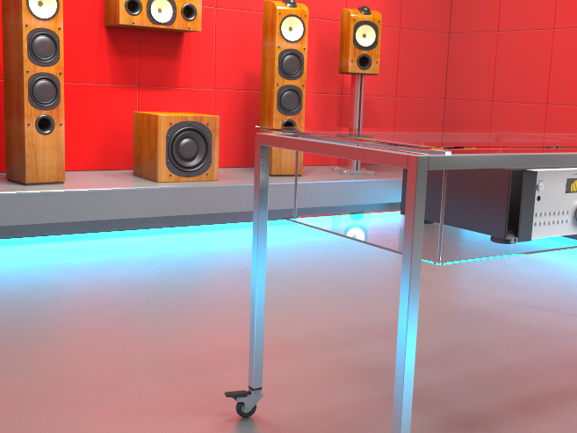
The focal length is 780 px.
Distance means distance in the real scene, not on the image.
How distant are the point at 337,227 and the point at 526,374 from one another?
857mm

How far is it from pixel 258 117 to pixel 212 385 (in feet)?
10.8

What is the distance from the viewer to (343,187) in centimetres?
464

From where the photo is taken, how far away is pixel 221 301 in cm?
286

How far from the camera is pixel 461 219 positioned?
5.44 ft

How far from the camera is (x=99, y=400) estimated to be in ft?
6.39

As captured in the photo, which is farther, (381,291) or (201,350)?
(381,291)

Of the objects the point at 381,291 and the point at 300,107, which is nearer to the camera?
the point at 381,291

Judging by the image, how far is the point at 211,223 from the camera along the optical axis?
175 inches

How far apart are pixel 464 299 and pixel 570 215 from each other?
4.60 feet

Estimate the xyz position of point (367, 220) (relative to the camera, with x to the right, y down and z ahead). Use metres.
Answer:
(0.19, 0.01, 1.83)

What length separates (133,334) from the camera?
96.9 inches

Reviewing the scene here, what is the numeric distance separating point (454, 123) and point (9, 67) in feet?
11.0

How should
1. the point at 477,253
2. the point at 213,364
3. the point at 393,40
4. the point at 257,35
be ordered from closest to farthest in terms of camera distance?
the point at 477,253 < the point at 213,364 < the point at 257,35 < the point at 393,40

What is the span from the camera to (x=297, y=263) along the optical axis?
351cm

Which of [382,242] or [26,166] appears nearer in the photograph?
[382,242]

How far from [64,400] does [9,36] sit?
2.48m

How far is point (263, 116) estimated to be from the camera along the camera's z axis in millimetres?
4783

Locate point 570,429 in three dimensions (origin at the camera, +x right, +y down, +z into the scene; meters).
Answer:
(0.68, 0.51, 1.83)

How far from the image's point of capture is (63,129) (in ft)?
13.0

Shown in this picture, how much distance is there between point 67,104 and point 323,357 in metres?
2.78

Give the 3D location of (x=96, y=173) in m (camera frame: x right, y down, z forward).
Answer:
(-1.09, -0.24, 4.51)

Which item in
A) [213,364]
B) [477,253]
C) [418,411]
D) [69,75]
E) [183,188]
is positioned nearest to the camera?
[477,253]
